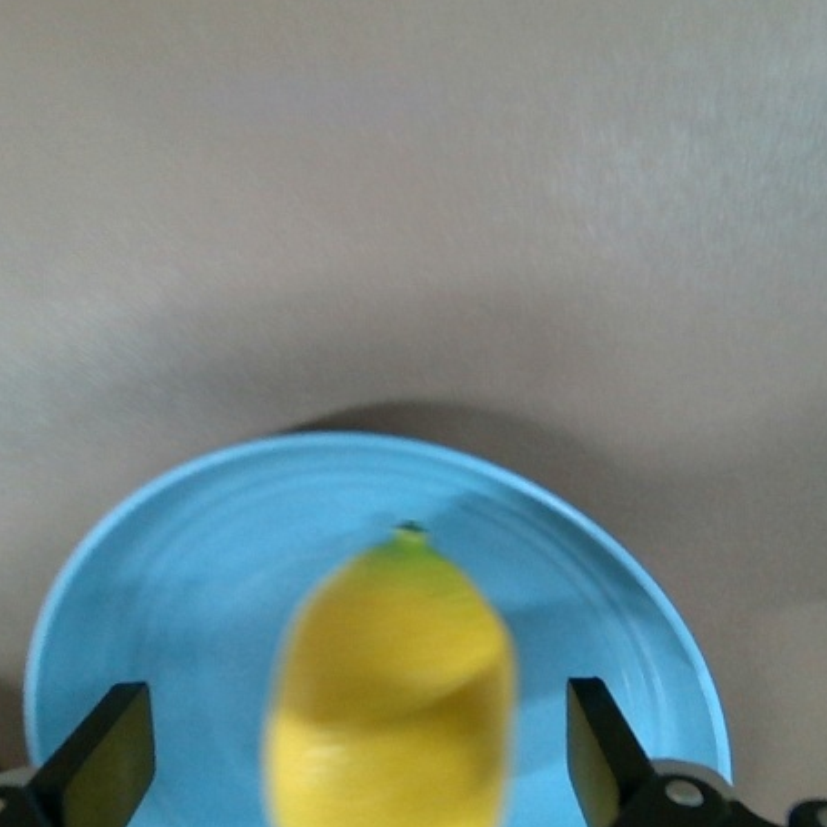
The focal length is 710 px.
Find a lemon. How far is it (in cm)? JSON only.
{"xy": [395, 704], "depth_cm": 16.0}
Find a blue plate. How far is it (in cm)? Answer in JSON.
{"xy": [186, 593], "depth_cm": 21.7}
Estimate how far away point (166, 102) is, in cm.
19.4
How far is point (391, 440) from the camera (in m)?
0.188
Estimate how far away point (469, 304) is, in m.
0.193
